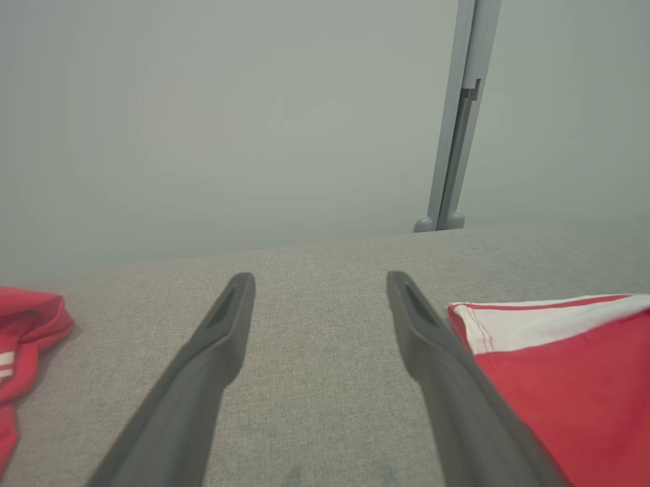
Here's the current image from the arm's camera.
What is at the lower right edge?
It is a piece of red fabric with a white band along its top.
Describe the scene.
A gripper's two dark fingers reach over a grey, fabric-textured surface. Red and white cloth lies at both the left and right sides. Behind the surface is a pale, plain backdrop with a grey metal upright.
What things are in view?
Two pieces of red and white fabric, a grey textured surface, a pale panel with a metal upright, and two dark gripper fingers are in view.
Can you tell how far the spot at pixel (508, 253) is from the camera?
about 0.351m
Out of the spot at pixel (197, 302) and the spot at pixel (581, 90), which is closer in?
the spot at pixel (197, 302)
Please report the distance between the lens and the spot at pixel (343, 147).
about 0.609m
